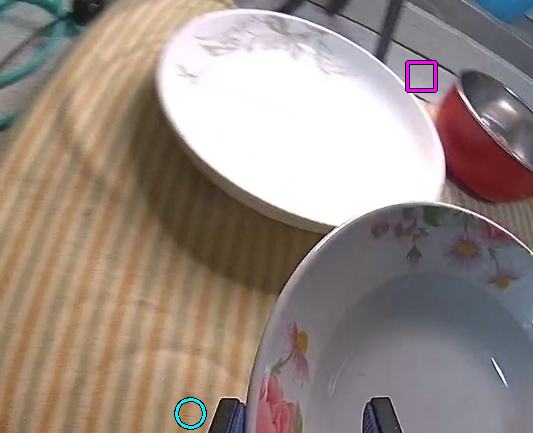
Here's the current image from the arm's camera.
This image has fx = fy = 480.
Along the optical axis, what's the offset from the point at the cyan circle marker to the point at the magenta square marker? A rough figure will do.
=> 30 cm
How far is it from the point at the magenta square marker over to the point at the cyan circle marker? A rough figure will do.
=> 43 cm
